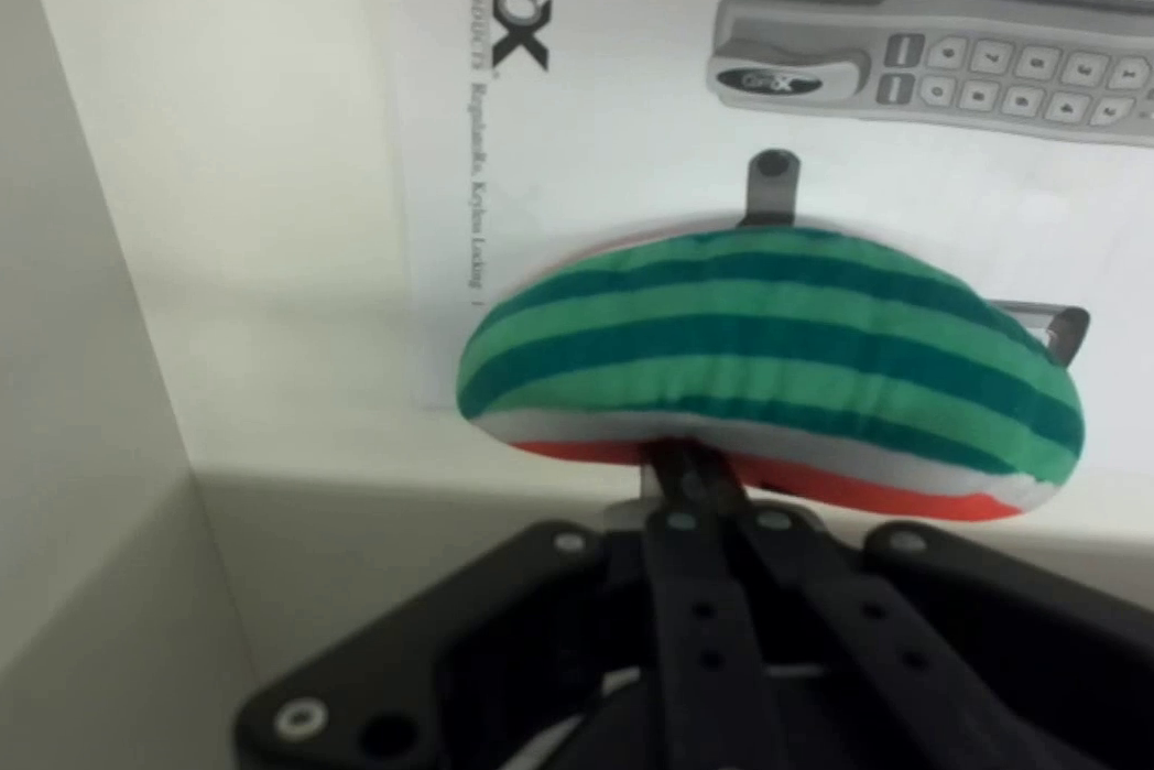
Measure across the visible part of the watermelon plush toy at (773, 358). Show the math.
Actual size ≈ 12.2 cm
Edges: (492, 310), (1081, 411)
Apparent size = √((1081 - 492)² + (411 - 310)²) = 598 px
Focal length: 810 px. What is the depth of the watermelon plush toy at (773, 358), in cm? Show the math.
Distance from the camera = focal length × actual size / apparent size = 810 × 12.2 / 598 = 16.5 cm
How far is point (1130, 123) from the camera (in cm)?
15.3
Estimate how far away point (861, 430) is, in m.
0.151
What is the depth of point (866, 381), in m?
0.151
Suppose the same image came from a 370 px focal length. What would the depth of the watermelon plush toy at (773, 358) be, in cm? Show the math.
Distance from the camera = focal length × actual size / apparent size = 370 × 12.2 / 598 = 7.5 cm
